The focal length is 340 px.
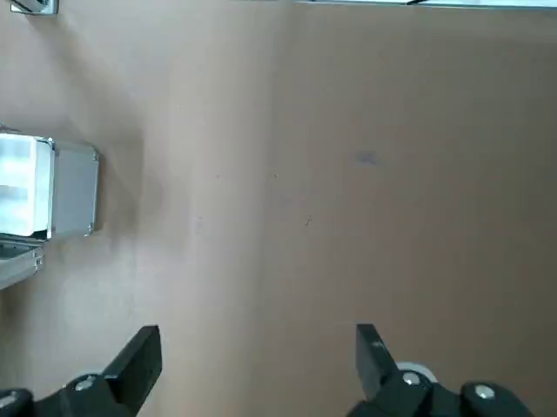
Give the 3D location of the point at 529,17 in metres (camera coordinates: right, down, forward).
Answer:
(0.408, -0.315, 0.548)

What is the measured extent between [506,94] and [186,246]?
23.94 inches

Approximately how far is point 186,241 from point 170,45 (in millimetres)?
352

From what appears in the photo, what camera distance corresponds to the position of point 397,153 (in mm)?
576

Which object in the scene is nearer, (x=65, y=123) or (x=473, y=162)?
(x=473, y=162)

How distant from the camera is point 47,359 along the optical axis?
2.125 feet

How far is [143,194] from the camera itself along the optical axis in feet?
2.017

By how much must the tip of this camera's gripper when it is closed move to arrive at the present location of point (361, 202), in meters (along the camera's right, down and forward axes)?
(0.151, -0.067, 0.429)

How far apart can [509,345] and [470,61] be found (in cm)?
49.1

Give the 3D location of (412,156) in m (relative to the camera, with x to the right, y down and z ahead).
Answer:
(0.226, -0.091, 0.574)

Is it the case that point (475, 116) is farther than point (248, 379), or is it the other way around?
point (248, 379)

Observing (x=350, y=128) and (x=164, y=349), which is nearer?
(x=350, y=128)

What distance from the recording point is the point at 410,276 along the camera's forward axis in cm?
58.6

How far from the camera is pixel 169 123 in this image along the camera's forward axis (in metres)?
0.604

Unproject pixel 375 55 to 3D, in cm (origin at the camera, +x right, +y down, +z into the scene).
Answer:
(16.3, -26.4, 57.0)

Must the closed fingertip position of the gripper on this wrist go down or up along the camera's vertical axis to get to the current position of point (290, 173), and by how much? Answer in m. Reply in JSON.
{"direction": "up", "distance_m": 0.119}

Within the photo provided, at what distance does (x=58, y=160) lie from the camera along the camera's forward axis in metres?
0.507

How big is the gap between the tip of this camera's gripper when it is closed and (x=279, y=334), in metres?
0.485

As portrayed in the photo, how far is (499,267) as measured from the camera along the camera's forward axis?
0.573 m

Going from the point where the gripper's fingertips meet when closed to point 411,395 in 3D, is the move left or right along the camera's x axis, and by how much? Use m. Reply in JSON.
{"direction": "right", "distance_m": 0.043}

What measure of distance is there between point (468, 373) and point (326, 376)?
0.813 feet

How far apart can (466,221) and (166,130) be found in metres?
0.550

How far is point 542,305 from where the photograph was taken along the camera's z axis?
0.571 metres

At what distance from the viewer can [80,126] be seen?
0.618 metres

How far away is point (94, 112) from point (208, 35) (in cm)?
25.2
